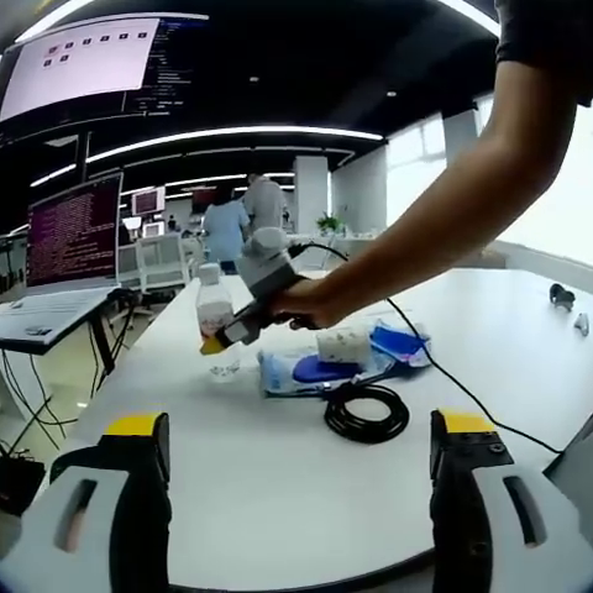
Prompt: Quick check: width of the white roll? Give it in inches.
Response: About 2.2 inches across.

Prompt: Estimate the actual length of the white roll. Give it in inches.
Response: I'd say 3.3 inches.

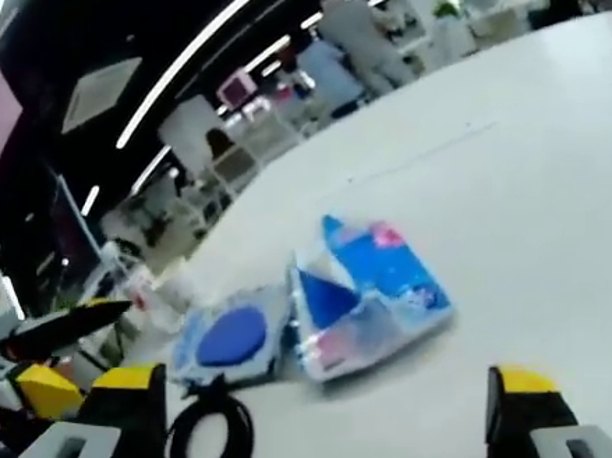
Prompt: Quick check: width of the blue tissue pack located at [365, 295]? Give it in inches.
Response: About 4.2 inches across.

